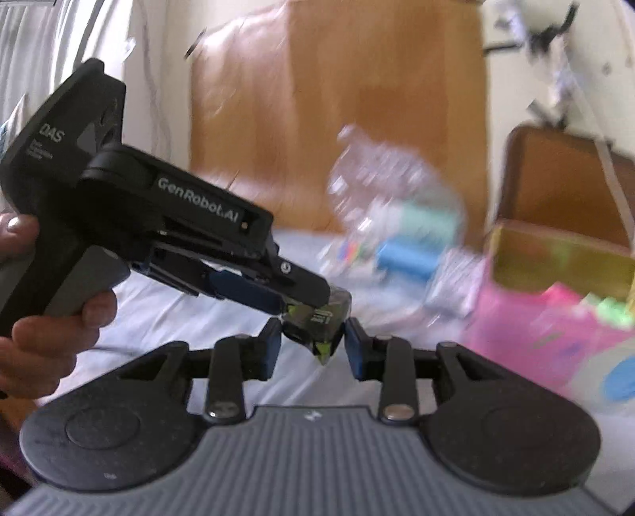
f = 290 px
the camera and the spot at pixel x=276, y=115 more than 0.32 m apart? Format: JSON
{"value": true}

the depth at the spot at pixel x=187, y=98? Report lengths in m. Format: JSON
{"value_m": 0.726}

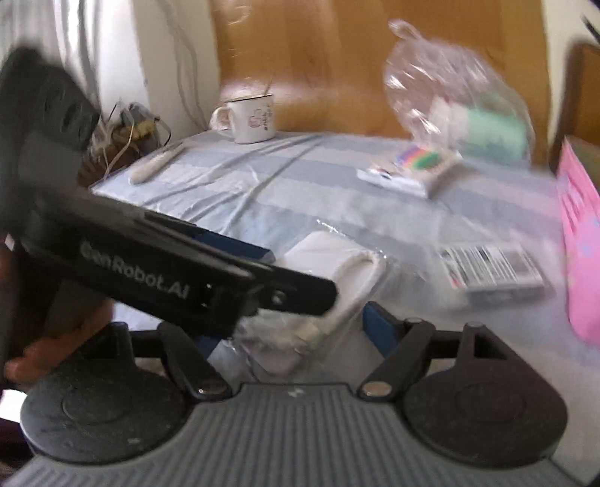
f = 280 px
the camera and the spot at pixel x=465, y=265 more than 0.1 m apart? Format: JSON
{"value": true}

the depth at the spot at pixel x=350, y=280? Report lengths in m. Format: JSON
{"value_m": 0.157}

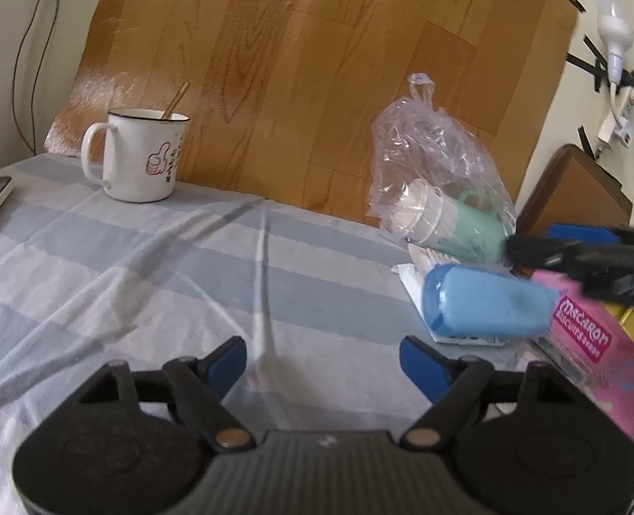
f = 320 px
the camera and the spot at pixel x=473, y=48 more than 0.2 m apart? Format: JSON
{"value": true}

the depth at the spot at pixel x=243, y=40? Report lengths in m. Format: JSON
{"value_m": 0.360}

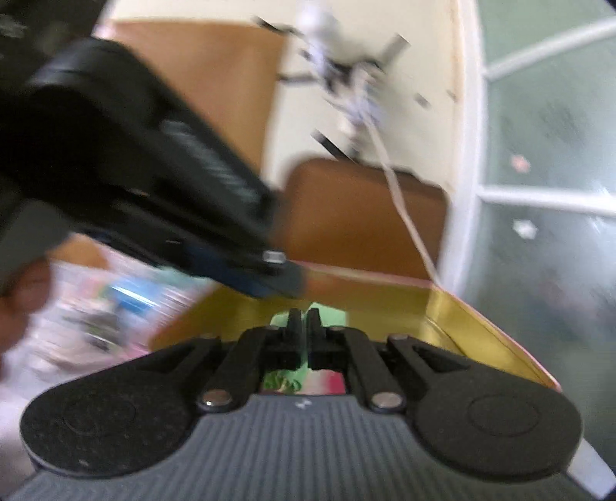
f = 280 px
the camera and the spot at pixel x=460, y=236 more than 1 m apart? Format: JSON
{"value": false}

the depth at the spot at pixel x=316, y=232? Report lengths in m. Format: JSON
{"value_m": 0.516}

